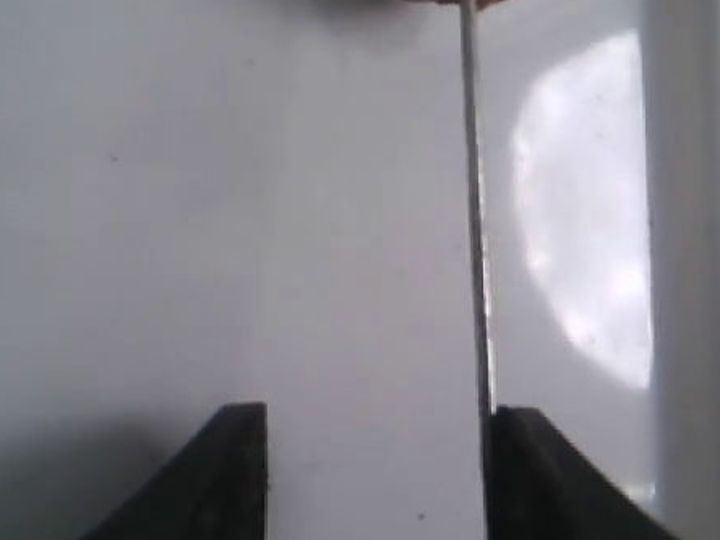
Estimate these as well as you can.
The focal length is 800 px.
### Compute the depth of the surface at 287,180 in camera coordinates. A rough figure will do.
14 centimeters from the camera.

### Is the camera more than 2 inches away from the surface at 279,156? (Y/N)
Y

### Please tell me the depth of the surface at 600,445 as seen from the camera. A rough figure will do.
Roughly 17 centimeters from the viewpoint.

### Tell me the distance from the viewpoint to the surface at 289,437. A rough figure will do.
Roughly 14 centimeters.

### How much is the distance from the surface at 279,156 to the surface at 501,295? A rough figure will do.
Approximately 5 centimeters.

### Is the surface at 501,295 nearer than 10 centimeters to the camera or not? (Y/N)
N

